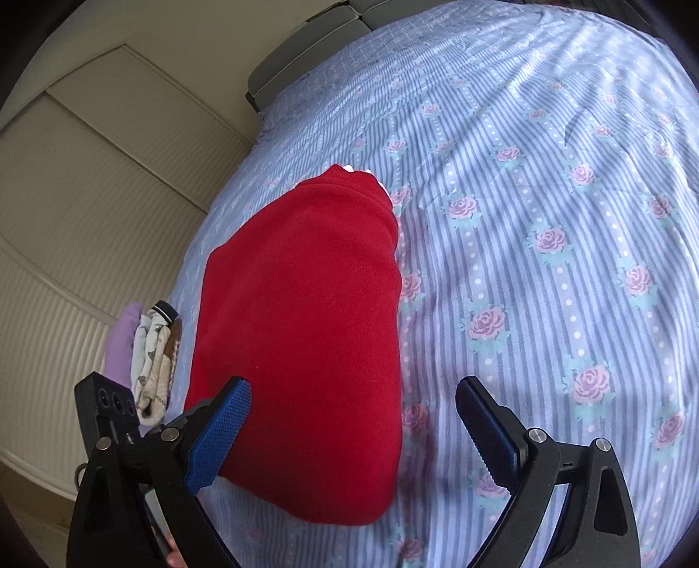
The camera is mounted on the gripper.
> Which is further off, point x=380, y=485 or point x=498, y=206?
Point x=498, y=206.
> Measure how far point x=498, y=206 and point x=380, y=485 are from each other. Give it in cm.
18.6 centimetres.
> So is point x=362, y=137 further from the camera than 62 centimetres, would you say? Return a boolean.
False
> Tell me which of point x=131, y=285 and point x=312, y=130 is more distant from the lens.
Point x=131, y=285.
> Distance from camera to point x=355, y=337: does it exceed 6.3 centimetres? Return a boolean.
True
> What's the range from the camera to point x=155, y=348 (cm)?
42.6 centimetres.
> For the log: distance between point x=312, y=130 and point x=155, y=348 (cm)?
56.1 centimetres.
